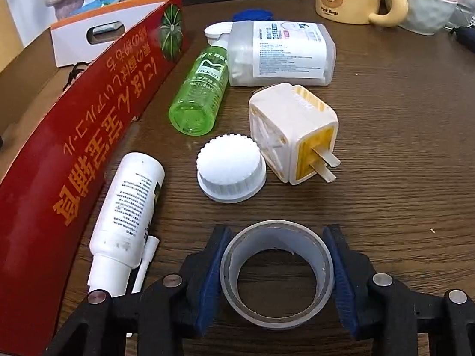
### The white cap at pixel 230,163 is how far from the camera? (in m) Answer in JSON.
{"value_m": 0.141}

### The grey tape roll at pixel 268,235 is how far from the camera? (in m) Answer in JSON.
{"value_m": 0.115}

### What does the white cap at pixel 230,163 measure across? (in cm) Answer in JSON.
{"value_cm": 3.8}

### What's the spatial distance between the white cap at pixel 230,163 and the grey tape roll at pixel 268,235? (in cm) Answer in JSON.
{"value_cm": 4.6}

